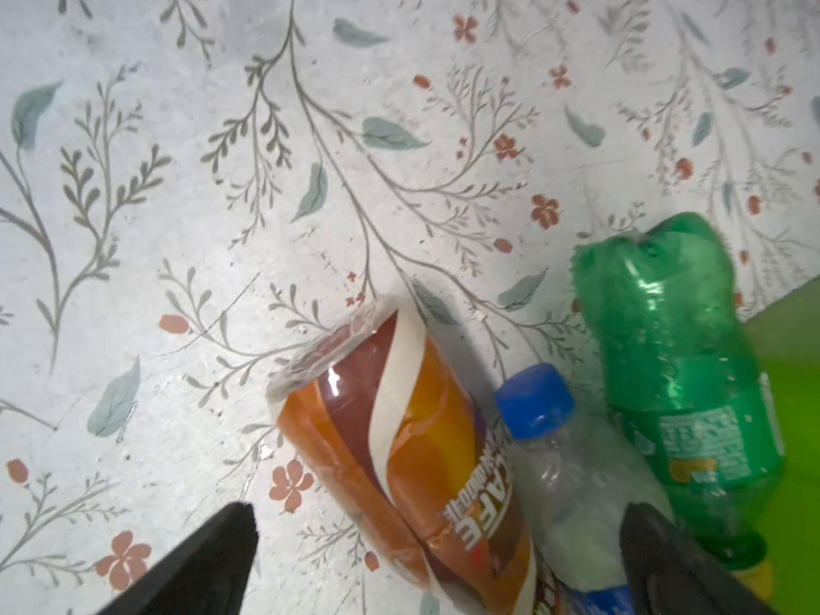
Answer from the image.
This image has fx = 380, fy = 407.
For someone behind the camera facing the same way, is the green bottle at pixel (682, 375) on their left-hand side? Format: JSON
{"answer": "no"}
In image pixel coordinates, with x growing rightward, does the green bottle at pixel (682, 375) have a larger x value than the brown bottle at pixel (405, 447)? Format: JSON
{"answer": "yes"}
